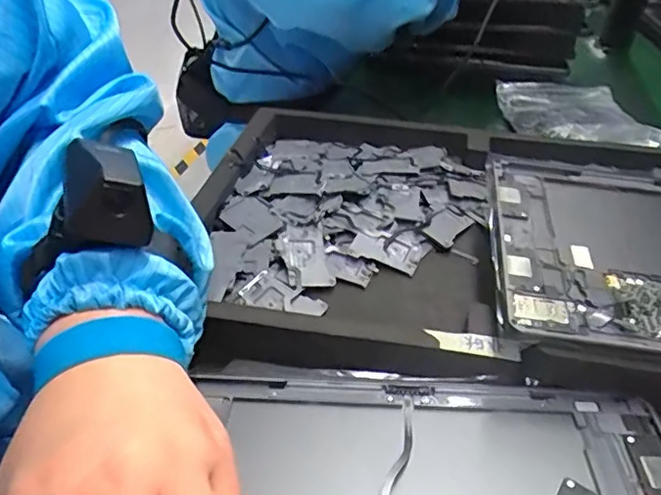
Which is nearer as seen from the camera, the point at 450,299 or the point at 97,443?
the point at 97,443

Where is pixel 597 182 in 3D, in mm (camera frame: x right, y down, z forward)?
(185, -45, 377)

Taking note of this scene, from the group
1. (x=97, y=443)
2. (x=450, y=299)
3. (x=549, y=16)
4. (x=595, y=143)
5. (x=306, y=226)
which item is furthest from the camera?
(x=549, y=16)

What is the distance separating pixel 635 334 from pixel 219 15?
621 mm

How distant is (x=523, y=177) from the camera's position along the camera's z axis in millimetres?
382

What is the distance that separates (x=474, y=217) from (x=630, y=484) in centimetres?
22.9

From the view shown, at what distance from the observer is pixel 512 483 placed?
252mm

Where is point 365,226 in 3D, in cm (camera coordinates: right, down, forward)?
(2.6, -1.6, 41.1)

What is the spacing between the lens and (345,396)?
0.960 feet

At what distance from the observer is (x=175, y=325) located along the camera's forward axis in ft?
0.843

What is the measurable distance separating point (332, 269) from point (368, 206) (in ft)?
0.251

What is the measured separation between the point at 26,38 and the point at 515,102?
0.513 metres

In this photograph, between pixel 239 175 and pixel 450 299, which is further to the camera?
pixel 239 175

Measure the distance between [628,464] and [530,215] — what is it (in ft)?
0.513

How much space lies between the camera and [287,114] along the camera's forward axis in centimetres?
54.6

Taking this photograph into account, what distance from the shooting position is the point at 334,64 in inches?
27.35

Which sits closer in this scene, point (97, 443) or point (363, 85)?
point (97, 443)

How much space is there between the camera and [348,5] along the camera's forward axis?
501 mm

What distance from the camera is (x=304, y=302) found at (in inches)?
13.92

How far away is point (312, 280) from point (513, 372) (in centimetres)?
13.9

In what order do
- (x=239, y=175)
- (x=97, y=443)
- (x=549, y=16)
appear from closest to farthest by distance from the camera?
(x=97, y=443) < (x=239, y=175) < (x=549, y=16)

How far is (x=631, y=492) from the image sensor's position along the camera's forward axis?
0.247 meters

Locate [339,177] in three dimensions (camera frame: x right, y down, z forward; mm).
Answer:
(7, -56, 443)
